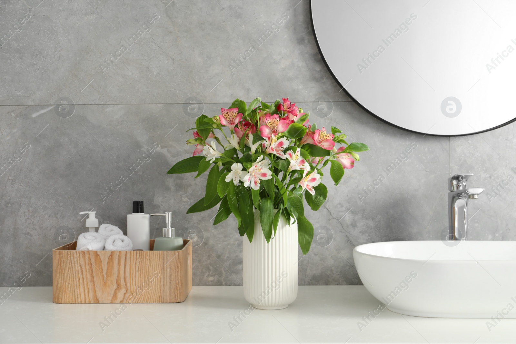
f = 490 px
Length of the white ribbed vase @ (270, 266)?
8 inches

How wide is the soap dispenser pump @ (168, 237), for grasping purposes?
2 inches

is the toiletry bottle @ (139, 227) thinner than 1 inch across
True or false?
false

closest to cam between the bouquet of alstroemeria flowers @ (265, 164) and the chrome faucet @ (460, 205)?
the bouquet of alstroemeria flowers

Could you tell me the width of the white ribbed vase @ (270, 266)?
4 inches

